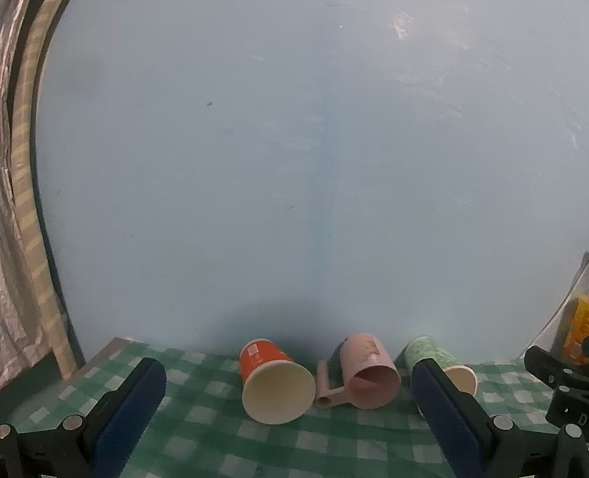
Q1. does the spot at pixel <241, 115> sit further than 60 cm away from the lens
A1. No

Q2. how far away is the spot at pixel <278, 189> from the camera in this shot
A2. 40.1 cm

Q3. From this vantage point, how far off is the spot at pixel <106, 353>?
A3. 39.7 cm

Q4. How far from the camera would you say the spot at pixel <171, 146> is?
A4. 39.7 cm

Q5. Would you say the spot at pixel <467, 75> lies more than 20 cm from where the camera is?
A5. Yes

